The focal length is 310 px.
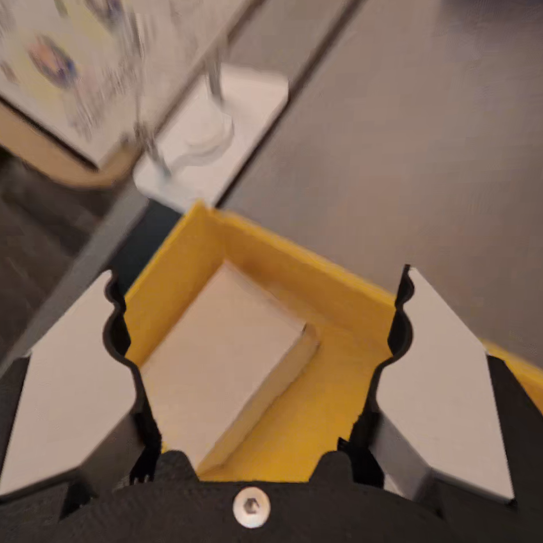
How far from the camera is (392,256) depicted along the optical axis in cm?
30.8

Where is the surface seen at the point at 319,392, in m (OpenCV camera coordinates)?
(0.043, 0.111, 0.280)

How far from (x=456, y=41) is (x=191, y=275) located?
1.288 feet

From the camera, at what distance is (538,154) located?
298 millimetres

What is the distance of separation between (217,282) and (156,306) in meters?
0.061

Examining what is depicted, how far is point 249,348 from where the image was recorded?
0.261 metres

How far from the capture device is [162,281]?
0.927 feet

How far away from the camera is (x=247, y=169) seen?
413 millimetres

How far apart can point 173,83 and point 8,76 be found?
12.2 centimetres

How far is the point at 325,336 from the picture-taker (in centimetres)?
29.7

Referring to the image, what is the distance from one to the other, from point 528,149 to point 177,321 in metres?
0.361

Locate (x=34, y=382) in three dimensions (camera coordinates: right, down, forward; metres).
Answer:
(-0.058, 0.027, 0.073)

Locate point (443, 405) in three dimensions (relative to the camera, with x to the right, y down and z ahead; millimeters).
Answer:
(38, 30, 70)

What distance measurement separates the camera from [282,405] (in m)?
0.286

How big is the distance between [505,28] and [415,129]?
0.143m

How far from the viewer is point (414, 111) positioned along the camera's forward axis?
0.360 m

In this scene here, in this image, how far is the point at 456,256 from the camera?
28.8 centimetres
